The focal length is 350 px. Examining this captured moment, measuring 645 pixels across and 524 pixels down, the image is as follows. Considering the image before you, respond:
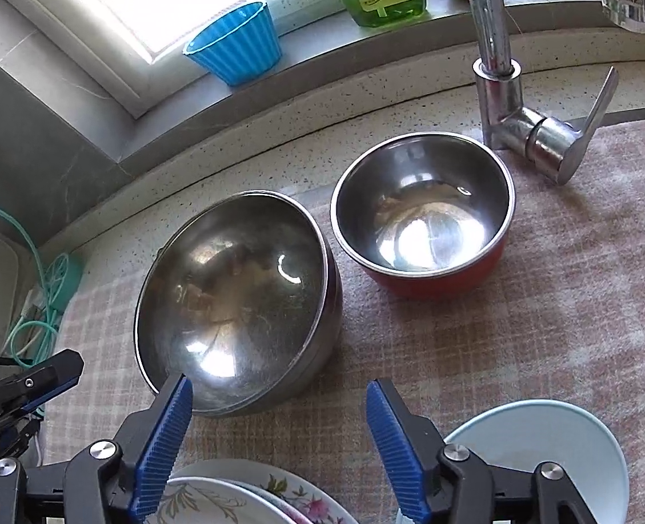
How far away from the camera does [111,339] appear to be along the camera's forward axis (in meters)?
0.329

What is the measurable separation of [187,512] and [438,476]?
0.191m

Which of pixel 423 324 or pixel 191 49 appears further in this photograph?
pixel 191 49

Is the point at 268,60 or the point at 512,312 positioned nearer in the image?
the point at 512,312

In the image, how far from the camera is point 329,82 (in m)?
0.359

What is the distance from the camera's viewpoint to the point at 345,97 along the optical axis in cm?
36.5

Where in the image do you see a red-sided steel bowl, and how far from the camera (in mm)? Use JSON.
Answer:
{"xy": [424, 216], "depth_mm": 234}

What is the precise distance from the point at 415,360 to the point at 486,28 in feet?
0.716

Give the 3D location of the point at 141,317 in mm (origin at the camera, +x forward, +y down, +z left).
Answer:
(221, 37, 126)

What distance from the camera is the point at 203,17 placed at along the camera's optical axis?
0.395m

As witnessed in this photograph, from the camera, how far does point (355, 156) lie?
35.9 centimetres

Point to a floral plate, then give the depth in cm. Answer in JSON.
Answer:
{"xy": [321, 507], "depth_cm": 15.9}

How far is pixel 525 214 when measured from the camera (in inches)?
8.67

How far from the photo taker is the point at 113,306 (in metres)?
0.356

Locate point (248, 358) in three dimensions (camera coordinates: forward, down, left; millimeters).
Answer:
(213, 61, 46)

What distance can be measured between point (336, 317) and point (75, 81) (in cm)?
48.9

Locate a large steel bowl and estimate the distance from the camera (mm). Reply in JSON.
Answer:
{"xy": [228, 297], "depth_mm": 238}

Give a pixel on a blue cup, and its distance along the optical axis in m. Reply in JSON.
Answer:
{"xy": [235, 45], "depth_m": 0.314}

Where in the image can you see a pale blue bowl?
[549, 456]

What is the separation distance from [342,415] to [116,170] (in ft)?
1.451

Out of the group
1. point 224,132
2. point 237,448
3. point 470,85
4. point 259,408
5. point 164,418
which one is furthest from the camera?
point 224,132

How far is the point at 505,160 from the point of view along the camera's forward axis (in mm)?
247

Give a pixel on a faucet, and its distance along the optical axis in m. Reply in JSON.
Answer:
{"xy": [497, 75], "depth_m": 0.199}
